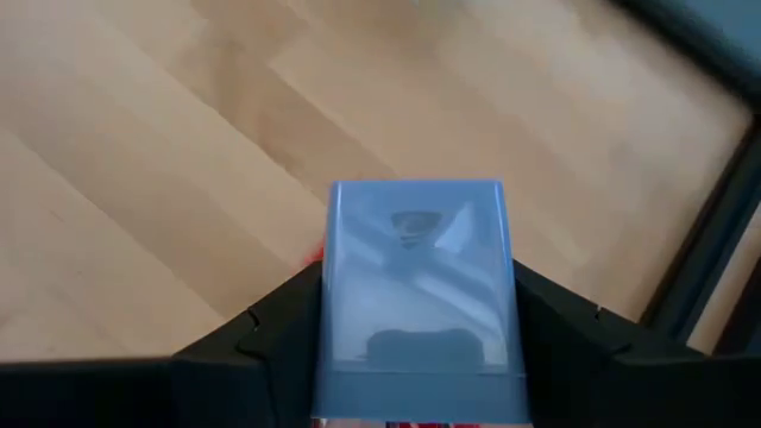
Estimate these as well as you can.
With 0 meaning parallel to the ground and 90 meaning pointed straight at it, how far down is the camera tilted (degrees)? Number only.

75

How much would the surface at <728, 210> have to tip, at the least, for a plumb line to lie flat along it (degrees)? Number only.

64

